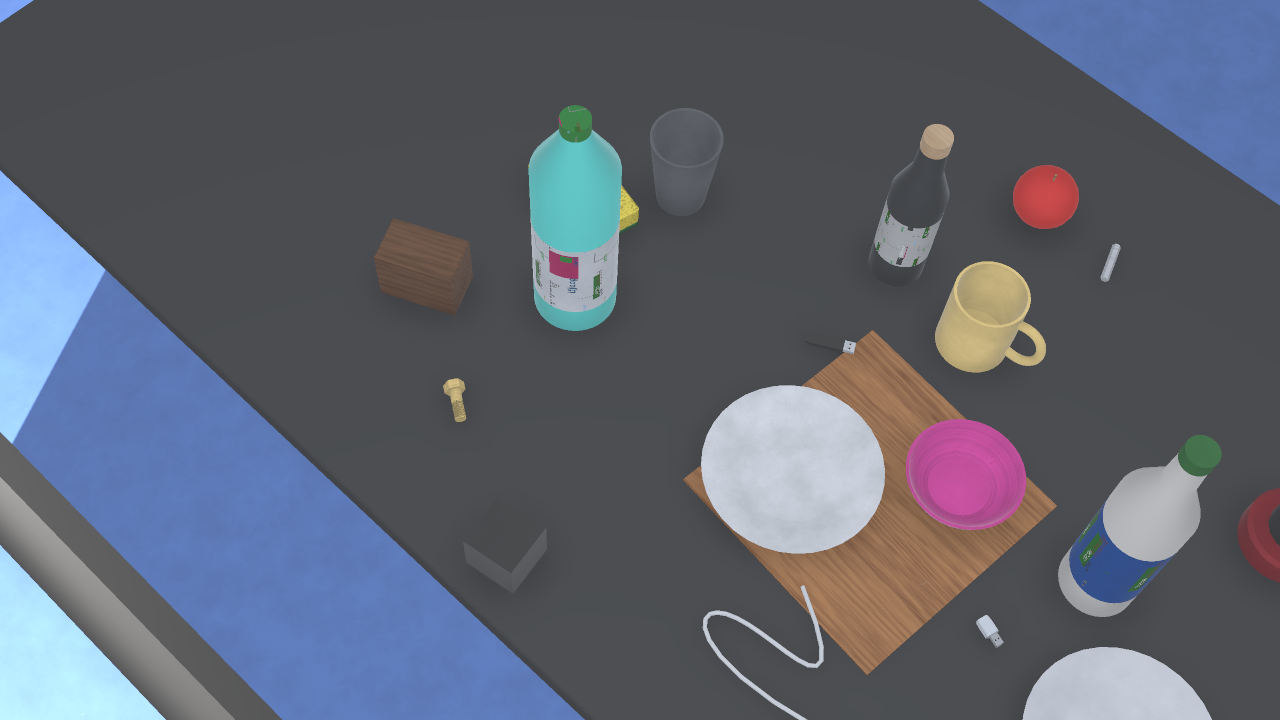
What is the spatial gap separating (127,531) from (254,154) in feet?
3.04

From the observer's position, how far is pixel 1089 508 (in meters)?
1.60

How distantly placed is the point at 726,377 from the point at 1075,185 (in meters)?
0.44

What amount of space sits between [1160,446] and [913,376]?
262mm

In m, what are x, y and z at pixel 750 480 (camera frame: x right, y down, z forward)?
(0.111, 0.121, 1.592)

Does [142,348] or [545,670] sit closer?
[545,670]

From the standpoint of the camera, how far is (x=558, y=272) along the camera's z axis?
1575mm

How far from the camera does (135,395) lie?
2569mm

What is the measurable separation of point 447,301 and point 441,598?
888mm

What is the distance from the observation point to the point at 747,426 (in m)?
1.61

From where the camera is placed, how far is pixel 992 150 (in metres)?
1.80

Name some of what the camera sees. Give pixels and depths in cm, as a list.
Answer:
- bolt (456, 397): 161.4 cm

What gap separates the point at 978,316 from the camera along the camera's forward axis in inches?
66.73

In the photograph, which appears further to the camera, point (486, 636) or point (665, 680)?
point (486, 636)

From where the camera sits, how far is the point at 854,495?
158.2cm

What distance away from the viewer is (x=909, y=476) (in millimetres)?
1566

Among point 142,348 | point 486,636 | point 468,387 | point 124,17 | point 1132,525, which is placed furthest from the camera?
point 142,348

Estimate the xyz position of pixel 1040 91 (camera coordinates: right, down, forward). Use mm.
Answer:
(468, -314, 1848)
